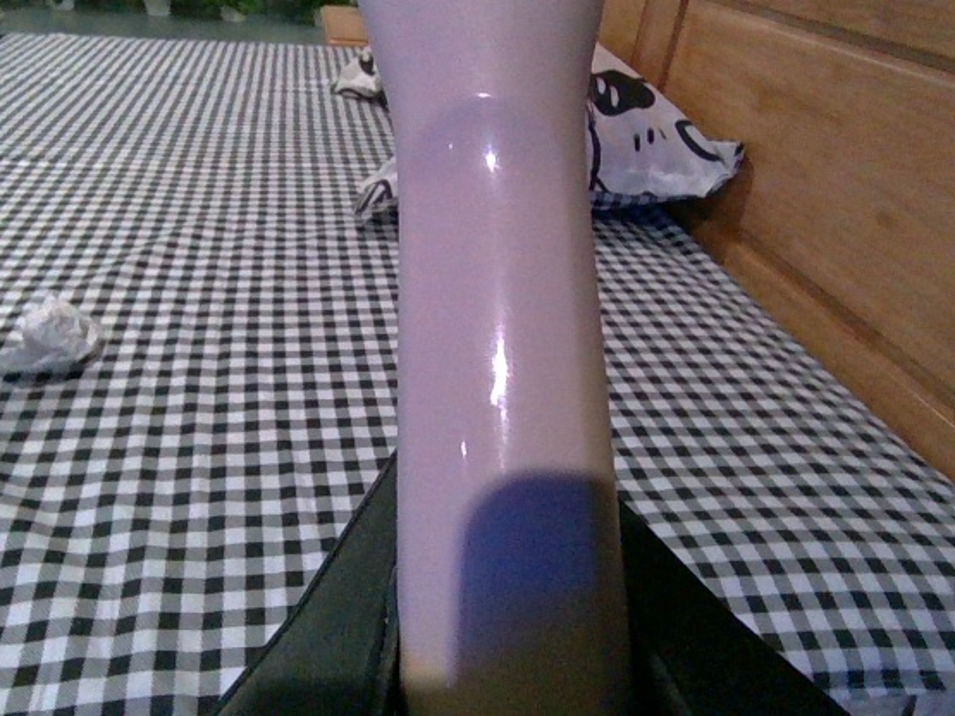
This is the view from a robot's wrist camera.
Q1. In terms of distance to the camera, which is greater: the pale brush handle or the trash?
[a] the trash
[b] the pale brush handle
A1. a

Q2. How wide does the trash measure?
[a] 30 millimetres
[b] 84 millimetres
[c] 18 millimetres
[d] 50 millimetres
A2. d

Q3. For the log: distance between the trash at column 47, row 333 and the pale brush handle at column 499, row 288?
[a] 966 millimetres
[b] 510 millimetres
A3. b

